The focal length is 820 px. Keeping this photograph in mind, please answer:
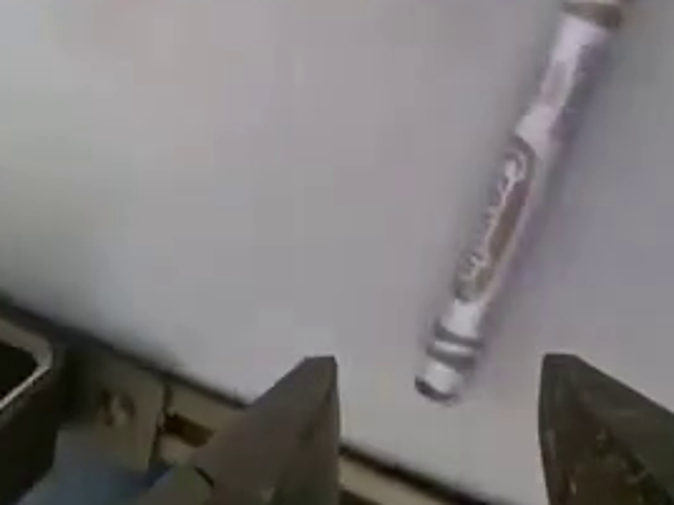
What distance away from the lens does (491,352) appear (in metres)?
0.151

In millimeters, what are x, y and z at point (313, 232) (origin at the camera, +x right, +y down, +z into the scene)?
(-4, -4, 154)

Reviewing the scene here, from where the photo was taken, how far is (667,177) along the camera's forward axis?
0.429 ft

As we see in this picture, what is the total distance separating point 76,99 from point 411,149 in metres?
0.066

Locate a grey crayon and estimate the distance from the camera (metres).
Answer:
[539, 141], 0.135 metres

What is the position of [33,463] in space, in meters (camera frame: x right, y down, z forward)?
(-0.058, 0.041, 0.159)

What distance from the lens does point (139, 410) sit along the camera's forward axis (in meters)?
0.174

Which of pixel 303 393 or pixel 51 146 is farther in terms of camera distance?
pixel 51 146

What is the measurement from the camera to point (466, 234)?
145mm

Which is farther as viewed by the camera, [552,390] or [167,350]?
[167,350]

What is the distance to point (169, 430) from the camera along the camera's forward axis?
0.583 feet

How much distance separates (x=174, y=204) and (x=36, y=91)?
0.113 feet

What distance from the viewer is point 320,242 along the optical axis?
0.505ft

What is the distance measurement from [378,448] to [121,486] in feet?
0.193

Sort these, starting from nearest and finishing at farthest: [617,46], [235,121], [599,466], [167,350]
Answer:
[599,466] < [617,46] < [235,121] < [167,350]

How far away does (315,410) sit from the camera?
83 millimetres

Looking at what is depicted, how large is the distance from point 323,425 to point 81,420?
4.31 inches

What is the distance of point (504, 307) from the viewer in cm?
14.8
